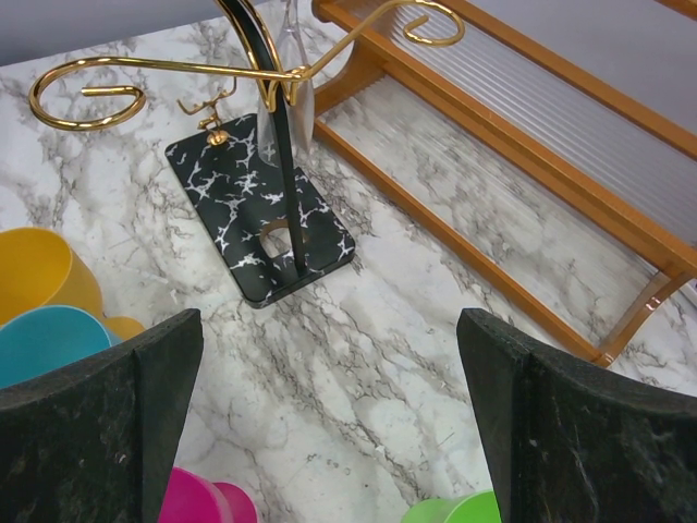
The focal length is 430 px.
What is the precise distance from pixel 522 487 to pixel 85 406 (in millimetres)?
96

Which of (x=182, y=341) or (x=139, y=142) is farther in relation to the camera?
(x=139, y=142)

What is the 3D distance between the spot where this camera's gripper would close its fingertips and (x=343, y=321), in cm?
32.4

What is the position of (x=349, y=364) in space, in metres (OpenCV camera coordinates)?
(-0.002, 0.105, 0.447)

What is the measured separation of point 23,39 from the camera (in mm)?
668

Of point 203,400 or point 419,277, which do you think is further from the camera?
point 419,277

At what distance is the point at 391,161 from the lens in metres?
0.586

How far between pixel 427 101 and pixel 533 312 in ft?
1.171

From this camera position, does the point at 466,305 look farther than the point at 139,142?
No

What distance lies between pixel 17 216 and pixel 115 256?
0.143 metres

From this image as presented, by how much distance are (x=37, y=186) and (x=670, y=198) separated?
2.385ft

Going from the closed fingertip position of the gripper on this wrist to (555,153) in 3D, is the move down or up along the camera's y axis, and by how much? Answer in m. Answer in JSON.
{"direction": "up", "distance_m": 0.126}

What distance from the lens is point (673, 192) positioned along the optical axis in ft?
1.385

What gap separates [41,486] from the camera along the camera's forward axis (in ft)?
0.228

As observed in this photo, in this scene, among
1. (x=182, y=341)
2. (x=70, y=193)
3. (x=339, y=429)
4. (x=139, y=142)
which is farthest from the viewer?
(x=139, y=142)

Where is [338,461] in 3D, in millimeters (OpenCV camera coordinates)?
(-12, 186, 402)

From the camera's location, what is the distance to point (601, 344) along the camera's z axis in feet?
1.509

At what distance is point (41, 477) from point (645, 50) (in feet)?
1.817

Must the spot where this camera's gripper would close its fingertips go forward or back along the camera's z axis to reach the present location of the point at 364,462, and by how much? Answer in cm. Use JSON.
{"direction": "forward", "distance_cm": 25.3}

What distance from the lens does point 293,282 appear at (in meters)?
0.472

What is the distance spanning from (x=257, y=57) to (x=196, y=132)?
1.213ft

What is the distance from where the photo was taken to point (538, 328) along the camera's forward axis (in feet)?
1.553

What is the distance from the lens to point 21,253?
1.077ft

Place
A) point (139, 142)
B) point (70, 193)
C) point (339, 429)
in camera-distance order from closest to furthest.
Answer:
point (339, 429)
point (70, 193)
point (139, 142)

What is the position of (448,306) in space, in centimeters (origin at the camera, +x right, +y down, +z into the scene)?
(11.0, 4.9, 48.4)

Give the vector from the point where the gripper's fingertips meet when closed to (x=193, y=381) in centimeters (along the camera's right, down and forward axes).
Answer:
(-4.5, 2.1, -0.9)

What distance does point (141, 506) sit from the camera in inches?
4.03
